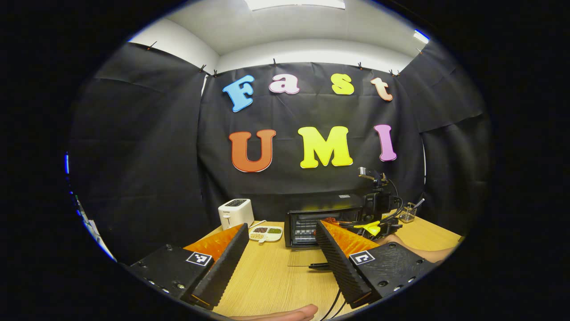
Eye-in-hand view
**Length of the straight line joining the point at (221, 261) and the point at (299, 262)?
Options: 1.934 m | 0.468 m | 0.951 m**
0.468 m

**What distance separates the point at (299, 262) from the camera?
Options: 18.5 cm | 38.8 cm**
38.8 cm

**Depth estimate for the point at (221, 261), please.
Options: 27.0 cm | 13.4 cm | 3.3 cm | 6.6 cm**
6.6 cm

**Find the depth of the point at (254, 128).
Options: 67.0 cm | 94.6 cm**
94.6 cm

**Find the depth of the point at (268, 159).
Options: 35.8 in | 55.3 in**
35.8 in

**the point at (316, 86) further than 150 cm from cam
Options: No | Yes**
No

